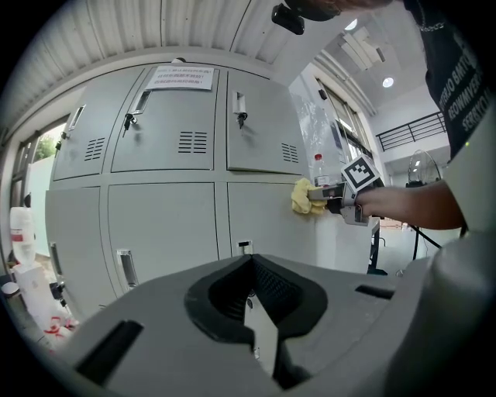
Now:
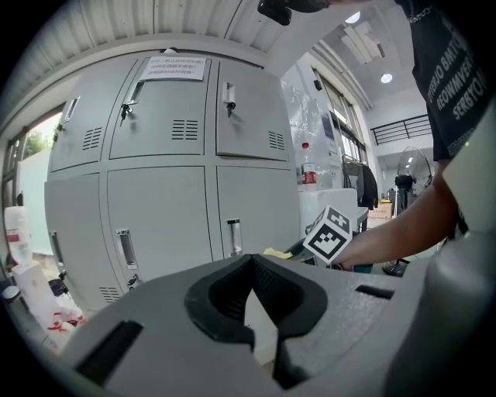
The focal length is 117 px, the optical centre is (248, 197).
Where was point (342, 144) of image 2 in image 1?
[349, 153]
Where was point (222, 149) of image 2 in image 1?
[233, 163]
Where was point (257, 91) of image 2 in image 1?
[268, 101]
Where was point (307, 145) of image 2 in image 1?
[320, 156]
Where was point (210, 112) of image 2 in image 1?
[220, 124]
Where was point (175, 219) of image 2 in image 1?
[181, 240]
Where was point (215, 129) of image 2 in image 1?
[226, 141]
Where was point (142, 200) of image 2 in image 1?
[145, 218]
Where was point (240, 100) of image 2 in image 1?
[251, 110]
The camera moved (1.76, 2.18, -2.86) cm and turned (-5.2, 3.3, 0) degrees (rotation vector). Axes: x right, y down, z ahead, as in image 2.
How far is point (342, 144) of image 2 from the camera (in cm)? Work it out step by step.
Same point in image 1: (349, 153)
Lens distortion: too large to triangulate
Depth ≈ 212.2 cm
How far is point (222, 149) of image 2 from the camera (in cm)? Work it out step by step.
Same point in image 1: (233, 163)
Lens distortion: small
With the camera's turn undone = (233, 163) rotated by (5.2, -3.3, 0) degrees = (225, 151)
Parallax in x = 225 - 222 = 3 px, too small to triangulate
Depth ≈ 29.9 cm
